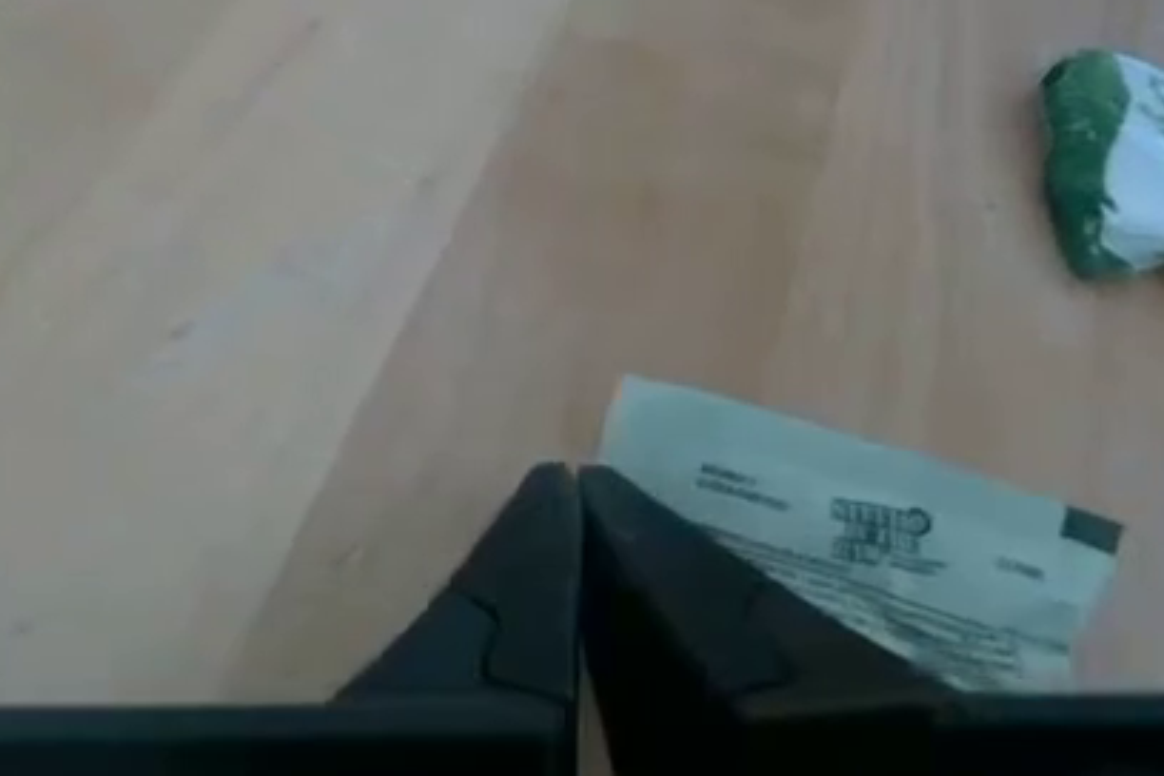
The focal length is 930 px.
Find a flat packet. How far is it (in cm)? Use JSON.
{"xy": [880, 560], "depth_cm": 10.2}
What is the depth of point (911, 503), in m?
0.105
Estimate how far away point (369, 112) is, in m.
0.117
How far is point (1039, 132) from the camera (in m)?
0.133
